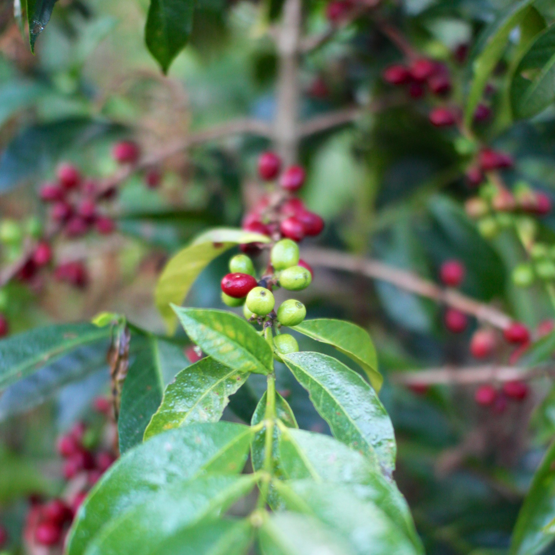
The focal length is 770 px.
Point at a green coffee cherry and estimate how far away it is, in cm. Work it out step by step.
Location: (295, 278)
Edge pixels: (279, 280), (311, 276)
Apparent size = √((311 − 279)² + (280 − 276)²) = 32 px
True size ≈ 1.3 cm
Depth = focal length × true size / apparent size = 770 × 1.3 / 32 = 31.3 cm
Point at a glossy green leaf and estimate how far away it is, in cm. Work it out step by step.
Location: (145, 384)
Edge pixels: (123, 452), (160, 338)
Apparent size = √((160 − 123)² + (452 − 338)²) = 120 px
True size ≈ 5.1 cm
Depth = focal length × true size / apparent size = 770 × 5.1 / 120 = 32.7 cm
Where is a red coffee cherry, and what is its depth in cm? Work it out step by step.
Location: (237, 284)
Edge pixels: (221, 286), (256, 283)
Apparent size = √((256 − 221)² + (286 − 283)²) = 35 px
True size ≈ 1.4 cm
Depth = focal length × true size / apparent size = 770 × 1.4 / 35 = 30.8 cm
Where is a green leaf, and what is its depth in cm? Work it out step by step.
Location: (347, 406)
Edge pixels: (299, 352), (394, 467)
Apparent size = √((394 − 299)² + (467 − 352)²) = 149 px
True size ≈ 5.4 cm
Depth = focal length × true size / apparent size = 770 × 5.4 / 149 = 27.9 cm
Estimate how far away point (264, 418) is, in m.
0.279
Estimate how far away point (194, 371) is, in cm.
28.6
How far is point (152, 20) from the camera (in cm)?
32.2
